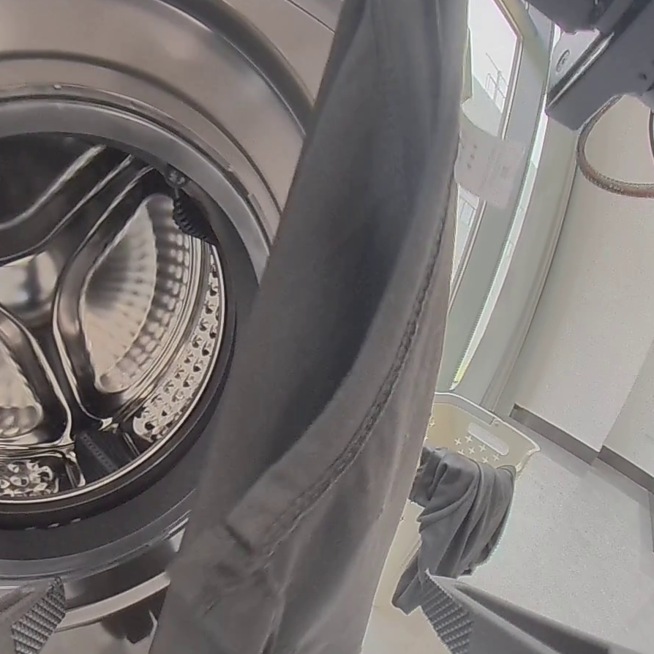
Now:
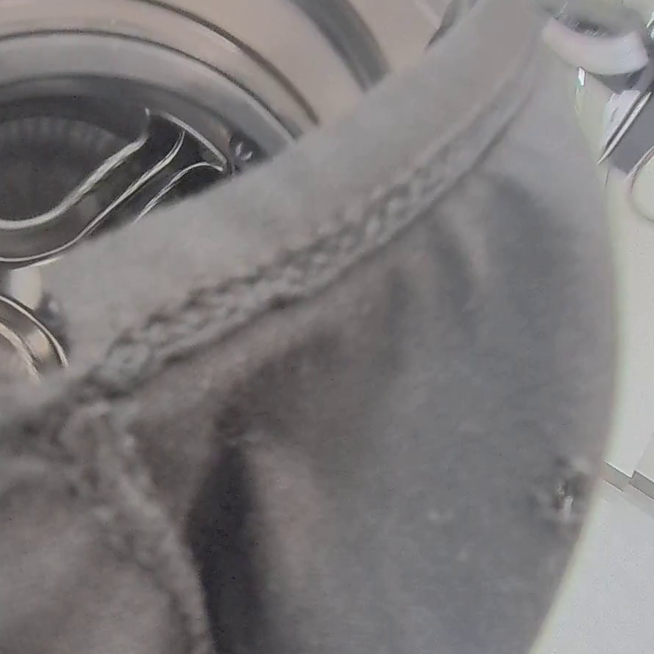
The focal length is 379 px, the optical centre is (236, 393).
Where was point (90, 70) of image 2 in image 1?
[40, 126]
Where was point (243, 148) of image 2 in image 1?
[178, 175]
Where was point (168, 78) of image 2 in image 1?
[105, 126]
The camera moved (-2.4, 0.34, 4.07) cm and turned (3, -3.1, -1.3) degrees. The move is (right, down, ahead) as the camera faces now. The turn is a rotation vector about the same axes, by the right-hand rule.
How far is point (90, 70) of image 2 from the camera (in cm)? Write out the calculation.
Match in image 1: (40, 126)
Lens distortion: too large to triangulate
Depth by eye ≈ 10.7 cm
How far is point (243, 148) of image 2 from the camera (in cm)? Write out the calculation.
Match in image 1: (178, 175)
Lens distortion: too large to triangulate
Depth by eye ≈ 15.9 cm
